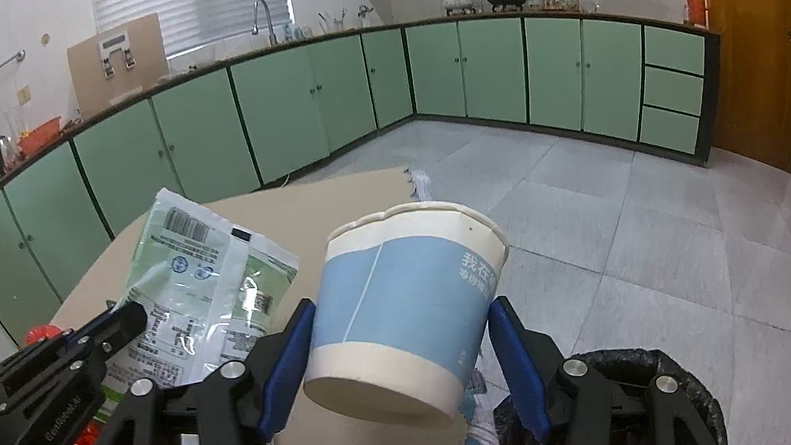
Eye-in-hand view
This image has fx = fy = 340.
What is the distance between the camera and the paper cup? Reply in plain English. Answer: The paper cup appears at a camera distance of 10.7 centimeters.
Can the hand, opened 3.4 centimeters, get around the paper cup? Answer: no
